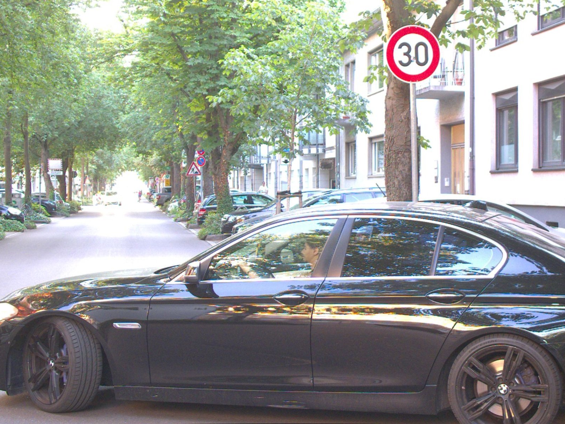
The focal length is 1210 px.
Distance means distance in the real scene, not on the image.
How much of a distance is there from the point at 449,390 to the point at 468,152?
91.4ft

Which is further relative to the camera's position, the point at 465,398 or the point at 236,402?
the point at 236,402

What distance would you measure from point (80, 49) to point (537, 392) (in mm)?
37679

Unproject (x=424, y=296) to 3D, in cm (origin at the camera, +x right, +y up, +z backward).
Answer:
(87, -52, -739)

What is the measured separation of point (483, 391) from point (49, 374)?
9.73 ft

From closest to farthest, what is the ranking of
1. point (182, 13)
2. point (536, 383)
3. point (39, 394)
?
point (536, 383)
point (39, 394)
point (182, 13)

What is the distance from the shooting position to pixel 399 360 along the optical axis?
290 inches

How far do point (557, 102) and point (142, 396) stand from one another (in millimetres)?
20198

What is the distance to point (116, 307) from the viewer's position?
26.1 feet

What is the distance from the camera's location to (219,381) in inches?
305

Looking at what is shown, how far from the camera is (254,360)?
7.68m

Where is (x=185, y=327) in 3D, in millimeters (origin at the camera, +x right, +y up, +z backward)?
(-628, -745, -7844)

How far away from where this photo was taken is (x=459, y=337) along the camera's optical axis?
748 centimetres

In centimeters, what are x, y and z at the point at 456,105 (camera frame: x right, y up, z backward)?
(501, 303, -3477)

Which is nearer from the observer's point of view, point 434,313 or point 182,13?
point 434,313

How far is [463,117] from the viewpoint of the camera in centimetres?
3399

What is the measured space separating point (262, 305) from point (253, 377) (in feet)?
1.52

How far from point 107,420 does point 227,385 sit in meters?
0.87

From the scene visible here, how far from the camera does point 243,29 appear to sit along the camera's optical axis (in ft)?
125

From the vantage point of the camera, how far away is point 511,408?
7.33 meters

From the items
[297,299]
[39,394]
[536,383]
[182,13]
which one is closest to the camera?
[536,383]

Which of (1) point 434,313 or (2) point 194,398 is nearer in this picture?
(1) point 434,313

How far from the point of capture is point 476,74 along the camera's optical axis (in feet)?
105
